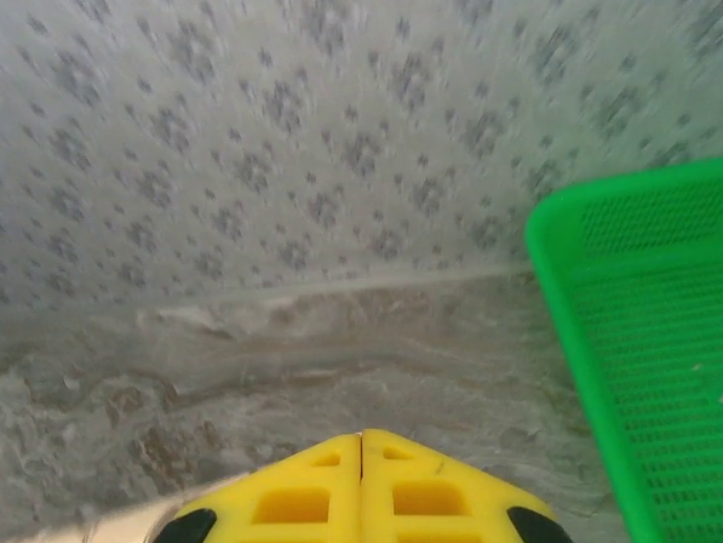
Farther one, pixel 672,393 or pixel 262,258? Reply in plain English.
Pixel 262,258 is further.
For pixel 629,363 and pixel 322,29, how much farther from the camera is the first? [cm] Reply in plain English.
6.0 centimetres.
Does pixel 286,66 or pixel 718,283 sit farther from the camera? Reply in plain English.
That's pixel 718,283.
How much distance separates the camera from pixel 711,421? [cm] Reply in plain English.
Maybe 38.8 centimetres.
distance pixel 286,66 and pixel 629,363
[cm] Reply in plain English.
Just about 40.4 centimetres.
